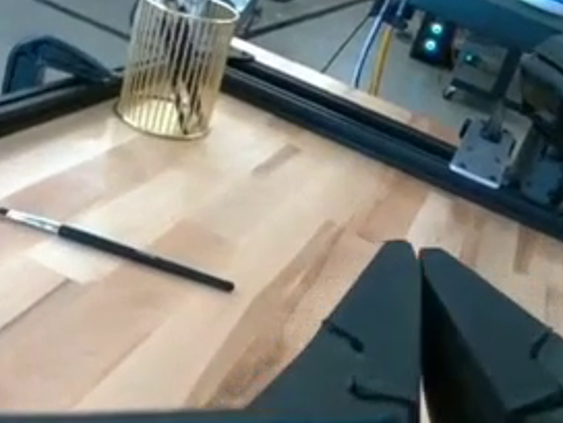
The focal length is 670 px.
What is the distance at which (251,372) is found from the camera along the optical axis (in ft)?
1.149

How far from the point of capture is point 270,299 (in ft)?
1.325

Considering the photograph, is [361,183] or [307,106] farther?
[307,106]

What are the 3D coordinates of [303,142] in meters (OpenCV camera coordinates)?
(0.021, -0.064, 0.612)

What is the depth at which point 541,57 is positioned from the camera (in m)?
0.558

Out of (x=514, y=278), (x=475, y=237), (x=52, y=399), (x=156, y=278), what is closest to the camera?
(x=52, y=399)

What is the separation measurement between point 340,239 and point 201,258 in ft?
0.365

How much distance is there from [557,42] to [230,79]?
1.015 ft

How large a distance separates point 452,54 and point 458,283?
353.2 centimetres

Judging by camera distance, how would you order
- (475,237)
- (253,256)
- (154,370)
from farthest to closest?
(475,237), (253,256), (154,370)

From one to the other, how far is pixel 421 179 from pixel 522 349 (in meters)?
0.557

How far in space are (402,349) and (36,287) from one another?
323mm

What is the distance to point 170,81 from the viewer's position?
53.6 centimetres

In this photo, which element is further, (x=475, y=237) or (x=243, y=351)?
(x=475, y=237)

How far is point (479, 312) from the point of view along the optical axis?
0.079 m

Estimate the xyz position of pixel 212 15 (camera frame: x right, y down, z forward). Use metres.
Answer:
(-0.055, -0.159, 0.544)

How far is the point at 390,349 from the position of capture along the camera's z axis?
0.071 metres

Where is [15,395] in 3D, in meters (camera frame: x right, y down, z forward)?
(-0.110, 0.076, 0.302)

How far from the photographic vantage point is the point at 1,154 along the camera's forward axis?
460 mm

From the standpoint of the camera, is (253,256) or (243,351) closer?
(243,351)

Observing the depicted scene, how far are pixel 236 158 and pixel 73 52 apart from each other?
0.153 metres

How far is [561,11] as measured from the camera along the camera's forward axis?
819 millimetres

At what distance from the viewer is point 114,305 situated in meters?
0.365
